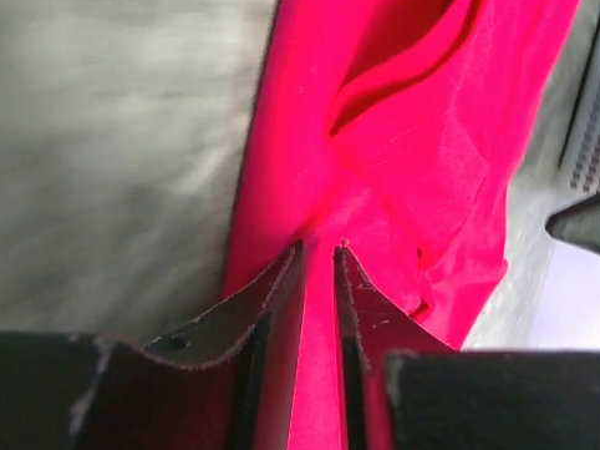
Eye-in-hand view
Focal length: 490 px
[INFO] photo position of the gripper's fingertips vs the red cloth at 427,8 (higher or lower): Lower.
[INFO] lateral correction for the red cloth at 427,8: Right.
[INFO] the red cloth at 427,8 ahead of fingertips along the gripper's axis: 3.1 inches.
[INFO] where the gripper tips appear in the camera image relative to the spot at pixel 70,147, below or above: Below.
